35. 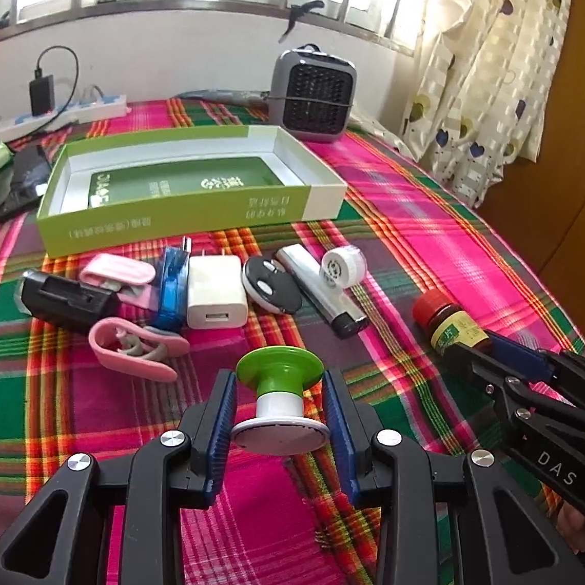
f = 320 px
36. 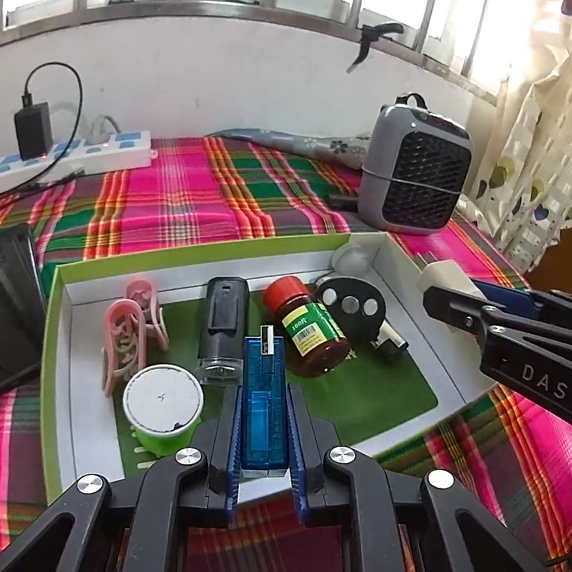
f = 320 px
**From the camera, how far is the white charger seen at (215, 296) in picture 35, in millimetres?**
163

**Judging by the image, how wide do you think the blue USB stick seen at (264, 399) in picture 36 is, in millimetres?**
16

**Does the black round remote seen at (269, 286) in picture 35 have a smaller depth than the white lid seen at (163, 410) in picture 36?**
no

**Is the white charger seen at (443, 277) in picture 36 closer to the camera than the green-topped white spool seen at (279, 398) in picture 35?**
no

